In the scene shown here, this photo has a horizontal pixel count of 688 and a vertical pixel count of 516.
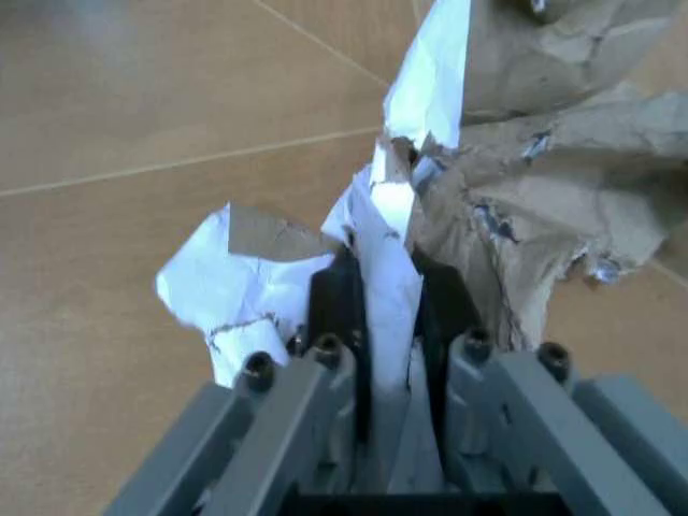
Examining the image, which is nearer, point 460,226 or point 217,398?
point 217,398

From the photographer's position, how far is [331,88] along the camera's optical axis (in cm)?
18.8

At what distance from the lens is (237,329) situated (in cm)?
12.6

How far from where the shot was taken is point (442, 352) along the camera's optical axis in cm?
9.4

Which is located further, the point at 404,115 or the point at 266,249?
the point at 266,249

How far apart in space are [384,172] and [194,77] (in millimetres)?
153

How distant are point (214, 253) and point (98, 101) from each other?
0.493 feet

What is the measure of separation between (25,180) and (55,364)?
10.0 centimetres

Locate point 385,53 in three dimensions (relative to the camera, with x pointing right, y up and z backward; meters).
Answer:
(0.025, 0.084, -0.189)

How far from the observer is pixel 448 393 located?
92 mm

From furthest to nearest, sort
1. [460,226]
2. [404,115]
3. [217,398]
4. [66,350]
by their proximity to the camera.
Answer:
[66,350], [460,226], [404,115], [217,398]

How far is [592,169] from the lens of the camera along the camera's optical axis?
5.50 inches

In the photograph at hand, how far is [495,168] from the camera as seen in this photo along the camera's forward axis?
0.137m

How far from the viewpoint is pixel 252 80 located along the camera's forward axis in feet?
0.657

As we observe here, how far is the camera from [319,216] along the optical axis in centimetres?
16.1

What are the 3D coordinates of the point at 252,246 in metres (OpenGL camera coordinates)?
(-0.034, 0.004, -0.136)

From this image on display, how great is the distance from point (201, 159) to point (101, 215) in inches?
2.31
